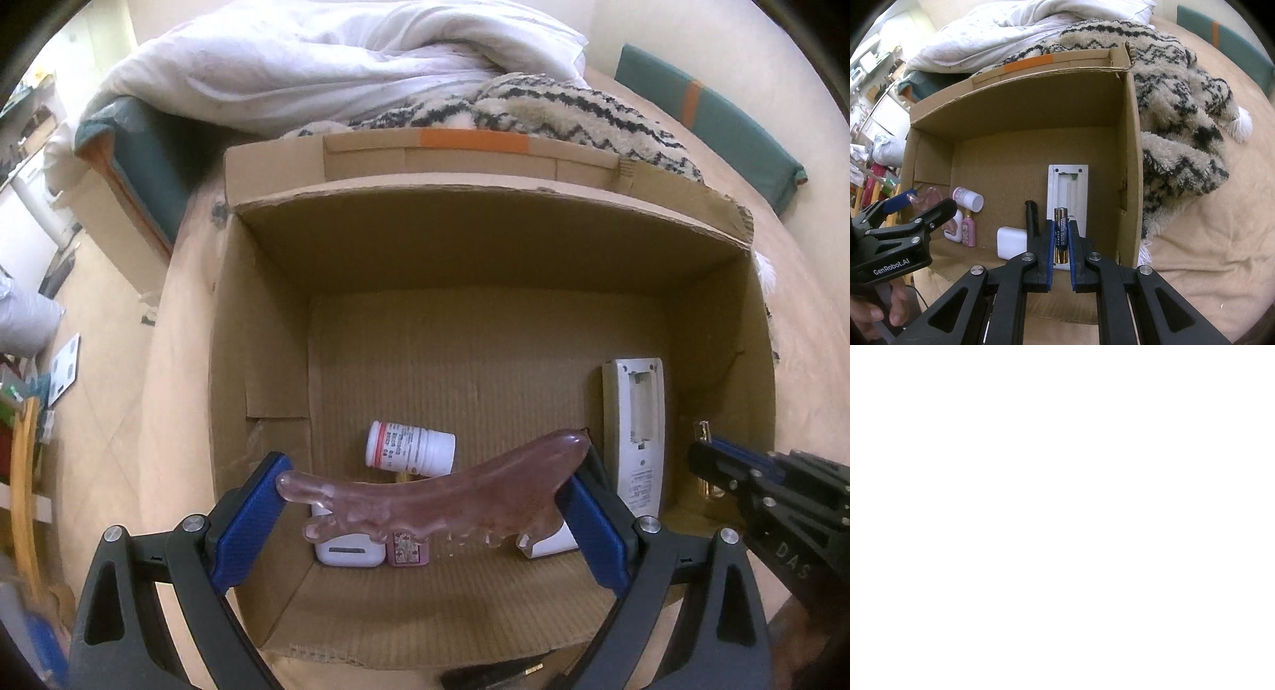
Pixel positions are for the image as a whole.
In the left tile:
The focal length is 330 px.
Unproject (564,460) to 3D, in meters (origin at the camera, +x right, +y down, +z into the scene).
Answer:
(0.043, 0.030, 0.090)

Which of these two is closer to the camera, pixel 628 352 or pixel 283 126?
pixel 628 352

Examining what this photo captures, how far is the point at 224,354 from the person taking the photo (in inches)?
4.05

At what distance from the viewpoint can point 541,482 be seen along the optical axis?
0.092 meters

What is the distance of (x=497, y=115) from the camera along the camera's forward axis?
26.7cm

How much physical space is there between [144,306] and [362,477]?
985mm

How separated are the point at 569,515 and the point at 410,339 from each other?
142 mm

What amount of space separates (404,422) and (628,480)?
0.154 m

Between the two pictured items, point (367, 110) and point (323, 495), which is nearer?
point (323, 495)

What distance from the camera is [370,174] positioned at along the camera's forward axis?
0.249 metres

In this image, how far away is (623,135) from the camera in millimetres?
269

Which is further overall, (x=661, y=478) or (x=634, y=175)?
(x=634, y=175)

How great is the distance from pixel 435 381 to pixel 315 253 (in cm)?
10.3

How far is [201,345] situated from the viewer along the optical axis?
23.9cm

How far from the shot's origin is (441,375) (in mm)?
200

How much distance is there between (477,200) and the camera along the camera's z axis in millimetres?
113

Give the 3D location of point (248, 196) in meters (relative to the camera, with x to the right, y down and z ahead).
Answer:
(-0.074, -0.071, 0.114)
